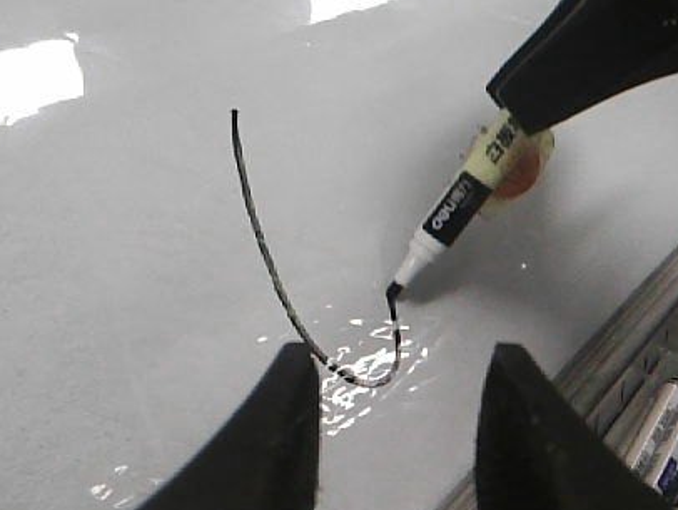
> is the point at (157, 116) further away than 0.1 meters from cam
yep
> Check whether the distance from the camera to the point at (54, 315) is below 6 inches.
nope
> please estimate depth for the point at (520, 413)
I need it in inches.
~3.6 inches
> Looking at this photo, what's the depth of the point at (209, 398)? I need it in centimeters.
~26.6 centimeters
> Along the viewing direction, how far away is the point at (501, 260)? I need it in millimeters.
~362 millimeters
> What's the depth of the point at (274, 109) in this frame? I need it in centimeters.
~32.7 centimeters
